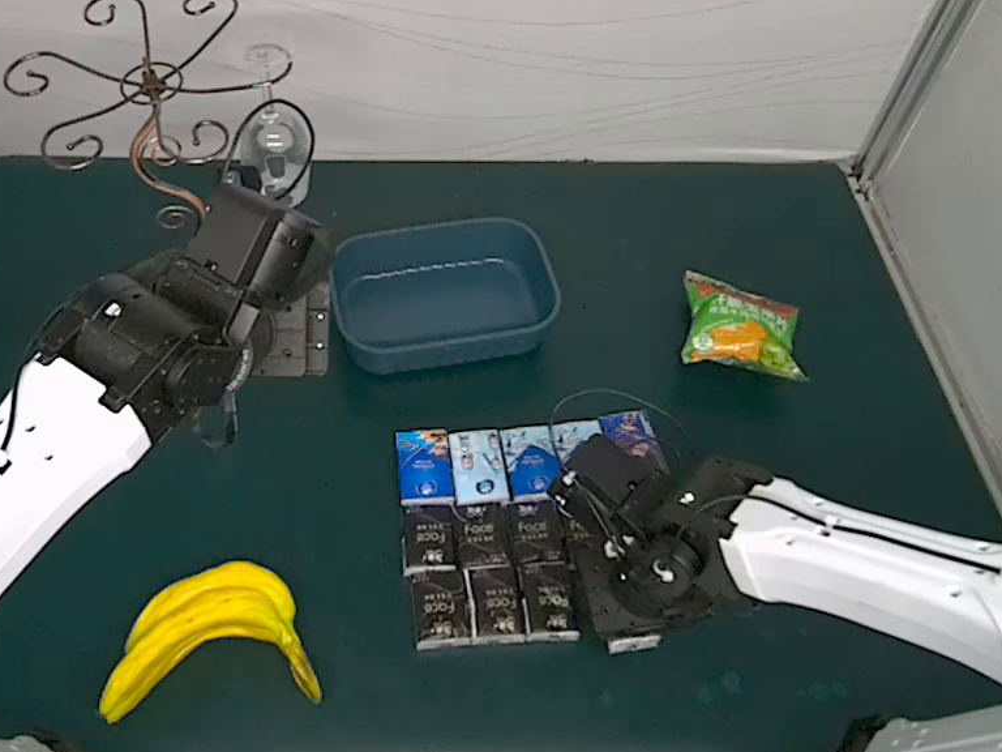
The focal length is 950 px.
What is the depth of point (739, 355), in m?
1.007
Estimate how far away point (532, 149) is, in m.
1.252
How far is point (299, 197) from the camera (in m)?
0.982
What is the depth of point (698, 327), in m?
1.028
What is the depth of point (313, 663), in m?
0.826
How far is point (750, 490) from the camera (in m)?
0.612
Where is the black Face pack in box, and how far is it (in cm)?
(546, 589), 86.5 cm
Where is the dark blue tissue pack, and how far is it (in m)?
(423, 456), 0.944 m
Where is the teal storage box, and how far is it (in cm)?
(425, 297), 110.5 cm
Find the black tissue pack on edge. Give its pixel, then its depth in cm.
(440, 601), 85.6 cm
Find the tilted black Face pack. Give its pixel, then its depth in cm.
(497, 594), 86.3 cm
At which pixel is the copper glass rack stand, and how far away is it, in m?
(159, 80), 0.868 m
